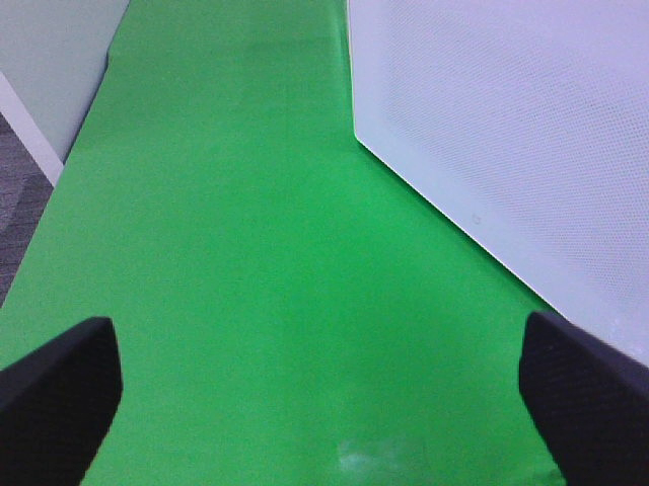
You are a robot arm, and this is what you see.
### How far is the point at (62,260) from the point at (607,147)? Measure in mm.
470

### Work out how far the point at (308,236) is from the camera's viewpoint. Measure in mm.
482

### Could you estimate how far the point at (59,183) is from the camera? Measure in mm.
570

### Estimate the camera's range to the point at (607,147). Measure in mm.
285

### which is nearer, the point at (62,260) or the point at (621,457)
point at (621,457)

### Give the 3D distance separating the point at (364,187) and the point at (621,457). Measure in mm.
438

### Given the point at (364,187) and the point at (234,432), return the one farther from the camera.
point at (364,187)

